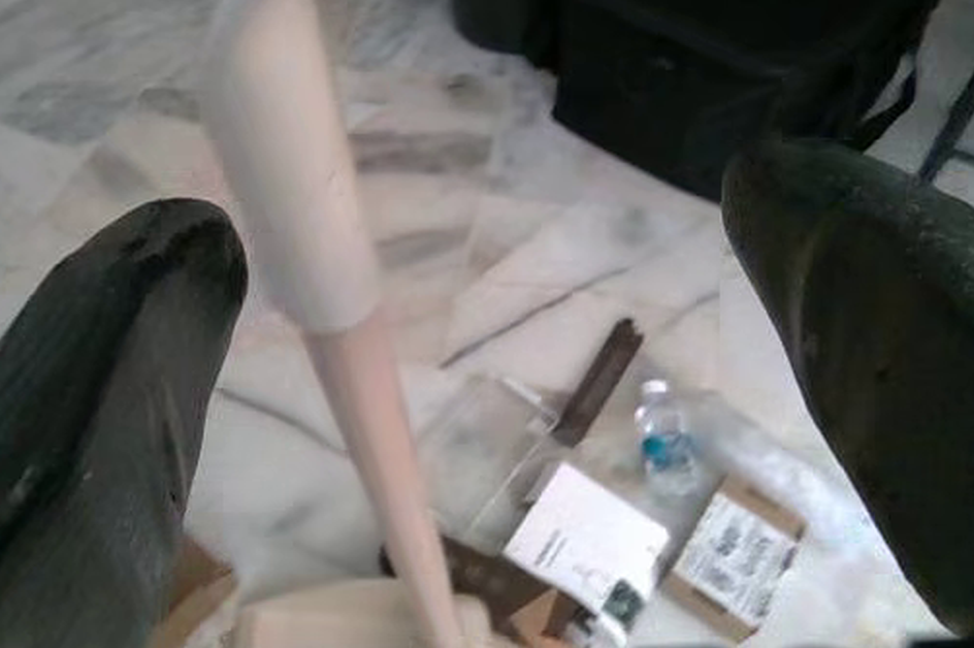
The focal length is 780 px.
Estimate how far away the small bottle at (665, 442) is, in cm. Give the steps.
Physical size ≈ 12.1 cm
Opposite edges: (650, 380), (678, 495)
Size in the image = √((678 − 650)² + (495 − 380)²) = 118 px
Depth = focal length × physical size ÷ size in the image = 780 × 12.1 ÷ 118 = 80.0 cm
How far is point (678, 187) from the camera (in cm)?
105.0
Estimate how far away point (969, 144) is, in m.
1.085
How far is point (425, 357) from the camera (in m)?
0.905
